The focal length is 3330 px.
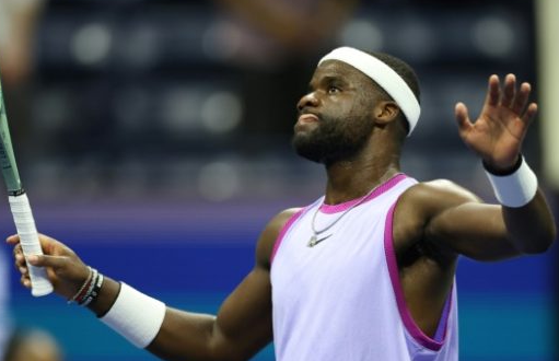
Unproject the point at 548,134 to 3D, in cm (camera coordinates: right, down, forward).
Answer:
(160, -28, 1971)

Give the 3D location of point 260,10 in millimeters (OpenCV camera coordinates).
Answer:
(-116, -1063, 20792)

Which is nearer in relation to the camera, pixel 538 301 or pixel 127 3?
pixel 538 301

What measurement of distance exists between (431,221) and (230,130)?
13.8 m

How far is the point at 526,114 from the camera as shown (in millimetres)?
9083

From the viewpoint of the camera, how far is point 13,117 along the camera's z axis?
20316mm

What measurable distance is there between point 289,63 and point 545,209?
1168 cm

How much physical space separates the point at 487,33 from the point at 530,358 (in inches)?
237

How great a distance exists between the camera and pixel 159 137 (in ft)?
75.0

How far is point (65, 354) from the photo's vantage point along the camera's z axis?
19.1 meters

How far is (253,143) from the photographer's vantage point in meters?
20.7

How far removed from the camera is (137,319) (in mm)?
10488

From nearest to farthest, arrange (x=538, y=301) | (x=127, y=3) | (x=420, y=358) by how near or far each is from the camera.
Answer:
(x=420, y=358) < (x=538, y=301) < (x=127, y=3)

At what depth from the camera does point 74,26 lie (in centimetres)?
2519

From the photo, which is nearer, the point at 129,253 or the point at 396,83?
the point at 396,83

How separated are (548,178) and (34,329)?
313 centimetres

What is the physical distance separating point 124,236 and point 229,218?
2.02 ft

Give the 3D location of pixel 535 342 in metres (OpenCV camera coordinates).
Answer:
(1.42, 0.90, 18.50)

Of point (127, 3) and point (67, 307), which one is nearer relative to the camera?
point (67, 307)

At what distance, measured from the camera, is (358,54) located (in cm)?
1011

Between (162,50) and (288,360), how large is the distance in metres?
15.0

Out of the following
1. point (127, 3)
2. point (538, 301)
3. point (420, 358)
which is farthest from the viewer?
point (127, 3)

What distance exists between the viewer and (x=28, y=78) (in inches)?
843
